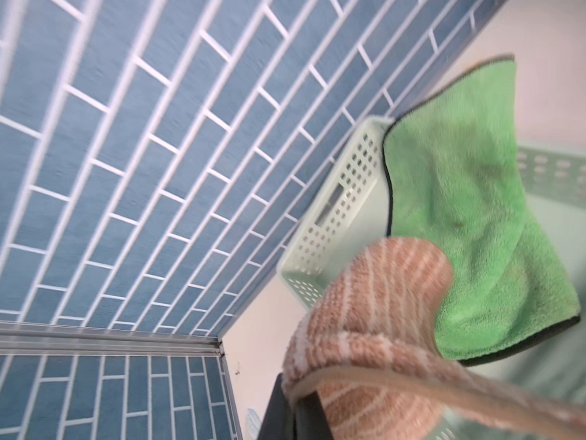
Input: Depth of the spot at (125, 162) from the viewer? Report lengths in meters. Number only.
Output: 0.304
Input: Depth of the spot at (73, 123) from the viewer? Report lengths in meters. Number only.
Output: 0.267
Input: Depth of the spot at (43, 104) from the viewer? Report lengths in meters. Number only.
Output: 0.251
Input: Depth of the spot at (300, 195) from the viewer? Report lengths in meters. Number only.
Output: 0.419
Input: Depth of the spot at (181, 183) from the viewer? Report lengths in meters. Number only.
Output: 0.340
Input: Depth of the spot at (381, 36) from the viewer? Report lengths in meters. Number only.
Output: 0.335
